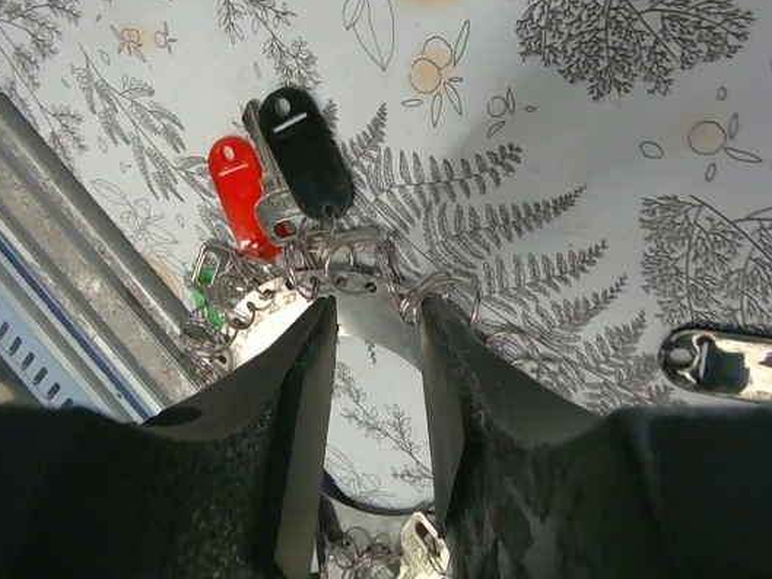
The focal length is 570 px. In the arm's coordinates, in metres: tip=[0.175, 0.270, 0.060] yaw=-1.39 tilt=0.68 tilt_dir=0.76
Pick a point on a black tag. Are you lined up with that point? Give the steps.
Black tag: pixel (294, 127)
Going straight down, the gripper lands at: (441, 246)
Error right in the picture ≈ -0.053 m
Error up in the picture ≈ 0.038 m
Picture right, in the arm's axes = (cos(yaw), sin(yaw)) = (cos(-1.39), sin(-1.39)) = (0.180, -0.984)
Picture up, in the arm's axes = (-sin(yaw), cos(yaw)) = (0.984, 0.180)
Move = error right × picture right + error up × picture up = -0.053 × (0.180, -0.984) + 0.038 × (0.984, 0.180) = (0.028, 0.059) m
Target = tip + move = (0.175, 0.270) + (0.028, 0.059) = (0.203, 0.329) m
Length of the move = √(0.028² + 0.059²) = 0.065 m
Lined up (within 0.02 m)? 0.065 ≥ 0.02, so no
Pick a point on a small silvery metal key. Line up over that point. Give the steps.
Small silvery metal key: pixel (278, 210)
Going straight down, the gripper lands at: (441, 246)
Error right in the picture ≈ -0.061 m
Error up in the picture ≈ 0.007 m
Picture right, in the arm's axes = (cos(yaw), sin(yaw)) = (cos(-1.39), sin(-1.39)) = (0.180, -0.984)
Picture up, in the arm's axes = (-sin(yaw), cos(yaw)) = (0.984, 0.180)
Move = error right × picture right + error up × picture up = -0.061 × (0.180, -0.984) + 0.007 × (0.984, 0.180) = (-0.004, 0.061) m
Target = tip + move = (0.175, 0.270) + (-0.004, 0.061) = (0.171, 0.331) m
Length of the move = √((-0.004)² + 0.061²) = 0.061 m
Lined up before moving (within 0.02 m)? 0.061 ≥ 0.02, so no
